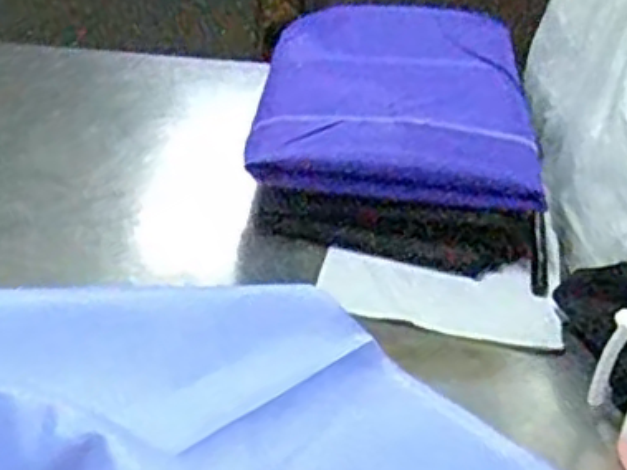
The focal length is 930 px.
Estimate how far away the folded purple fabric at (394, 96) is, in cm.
96.3
